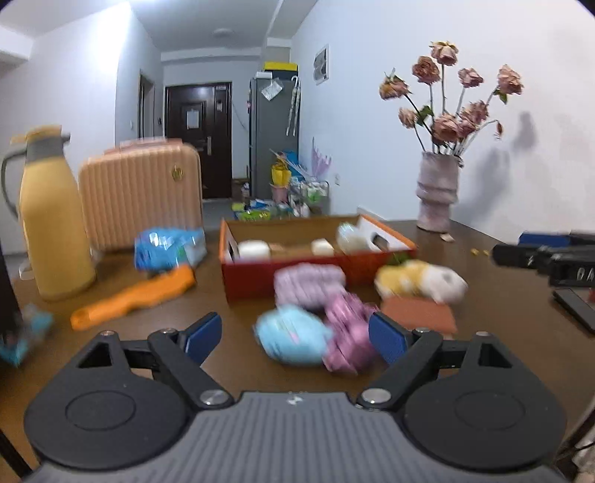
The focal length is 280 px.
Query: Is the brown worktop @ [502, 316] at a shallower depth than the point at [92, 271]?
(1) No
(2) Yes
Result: 2
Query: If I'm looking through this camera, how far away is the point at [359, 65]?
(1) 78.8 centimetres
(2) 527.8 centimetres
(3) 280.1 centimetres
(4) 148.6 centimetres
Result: 4
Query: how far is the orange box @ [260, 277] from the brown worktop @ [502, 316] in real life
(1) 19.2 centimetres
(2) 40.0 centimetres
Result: 2
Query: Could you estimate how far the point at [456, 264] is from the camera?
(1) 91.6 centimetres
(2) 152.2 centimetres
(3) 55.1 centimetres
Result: 3
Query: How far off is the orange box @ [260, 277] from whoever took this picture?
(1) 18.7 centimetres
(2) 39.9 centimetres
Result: 2
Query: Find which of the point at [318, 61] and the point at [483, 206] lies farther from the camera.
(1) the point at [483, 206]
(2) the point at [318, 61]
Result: 2
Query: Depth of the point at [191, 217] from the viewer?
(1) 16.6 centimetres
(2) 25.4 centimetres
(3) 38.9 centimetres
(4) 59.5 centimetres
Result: 4
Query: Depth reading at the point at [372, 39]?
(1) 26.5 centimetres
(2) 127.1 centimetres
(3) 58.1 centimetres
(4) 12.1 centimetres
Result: 2
